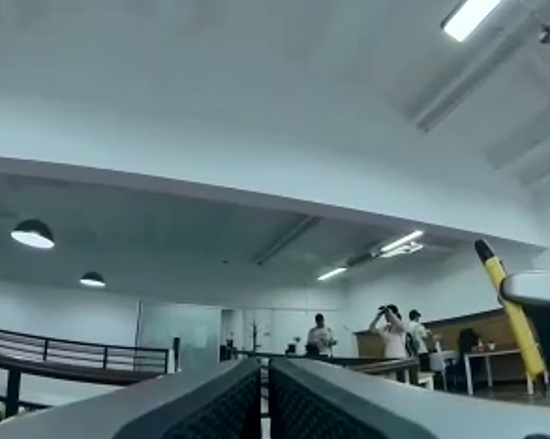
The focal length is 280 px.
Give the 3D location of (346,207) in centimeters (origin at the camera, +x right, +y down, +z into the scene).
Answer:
(55.8, -9.7, 218.4)

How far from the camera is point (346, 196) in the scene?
7.325 ft

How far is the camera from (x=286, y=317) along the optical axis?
23.753 ft

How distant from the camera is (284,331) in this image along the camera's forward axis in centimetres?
708.5

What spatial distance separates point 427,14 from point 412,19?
159mm

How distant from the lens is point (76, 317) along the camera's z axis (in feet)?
19.828

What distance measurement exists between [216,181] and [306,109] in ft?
3.965

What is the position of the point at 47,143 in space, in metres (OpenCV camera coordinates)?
(-1.482, -0.509, 1.521)

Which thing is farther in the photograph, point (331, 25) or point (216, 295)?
point (216, 295)

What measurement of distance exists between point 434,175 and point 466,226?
643 mm

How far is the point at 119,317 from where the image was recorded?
21.410 feet

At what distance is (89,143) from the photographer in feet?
5.351

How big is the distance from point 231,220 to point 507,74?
5.101 meters

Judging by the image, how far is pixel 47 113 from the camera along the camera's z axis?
1600 millimetres

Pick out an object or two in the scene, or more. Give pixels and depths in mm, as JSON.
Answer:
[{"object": "knife", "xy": [515, 314], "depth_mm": 217}]

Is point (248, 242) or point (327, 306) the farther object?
point (327, 306)

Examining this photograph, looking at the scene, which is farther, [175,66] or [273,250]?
[273,250]

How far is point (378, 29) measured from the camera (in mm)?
2422
